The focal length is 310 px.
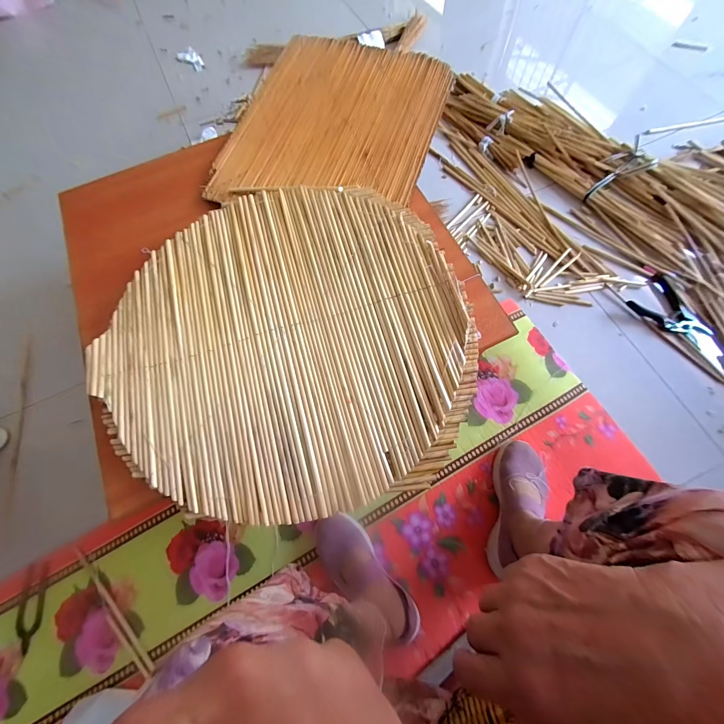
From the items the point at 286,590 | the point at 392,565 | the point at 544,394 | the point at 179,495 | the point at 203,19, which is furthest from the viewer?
the point at 203,19

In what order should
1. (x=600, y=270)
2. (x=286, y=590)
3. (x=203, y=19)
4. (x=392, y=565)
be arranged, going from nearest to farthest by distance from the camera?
(x=286, y=590) < (x=392, y=565) < (x=600, y=270) < (x=203, y=19)

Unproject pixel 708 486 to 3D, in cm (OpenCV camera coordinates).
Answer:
(81.6, 29.3, 72.3)

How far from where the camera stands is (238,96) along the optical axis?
1.10 metres

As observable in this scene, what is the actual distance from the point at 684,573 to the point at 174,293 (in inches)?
26.15

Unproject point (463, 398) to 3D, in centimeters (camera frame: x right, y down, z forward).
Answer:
(16.0, 5.7, 48.2)

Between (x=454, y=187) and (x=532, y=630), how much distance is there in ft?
3.38

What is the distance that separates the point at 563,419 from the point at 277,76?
1.05 metres

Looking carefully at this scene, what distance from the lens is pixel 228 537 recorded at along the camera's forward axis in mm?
640

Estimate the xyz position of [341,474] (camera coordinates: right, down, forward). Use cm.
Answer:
(-3.0, 16.6, 45.2)

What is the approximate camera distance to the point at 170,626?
1.923 ft

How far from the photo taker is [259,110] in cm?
70.3

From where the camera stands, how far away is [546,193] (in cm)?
91.0

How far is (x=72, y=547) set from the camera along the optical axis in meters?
0.64

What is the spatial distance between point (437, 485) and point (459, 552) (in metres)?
0.13

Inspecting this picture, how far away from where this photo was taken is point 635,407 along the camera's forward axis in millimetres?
809

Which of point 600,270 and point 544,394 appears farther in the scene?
point 600,270

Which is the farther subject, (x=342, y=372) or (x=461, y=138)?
(x=461, y=138)

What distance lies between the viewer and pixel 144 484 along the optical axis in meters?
0.46

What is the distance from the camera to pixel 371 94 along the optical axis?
0.71 metres

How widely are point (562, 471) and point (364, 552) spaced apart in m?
0.45

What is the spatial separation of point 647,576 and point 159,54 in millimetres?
1931

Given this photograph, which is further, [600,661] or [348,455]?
[348,455]
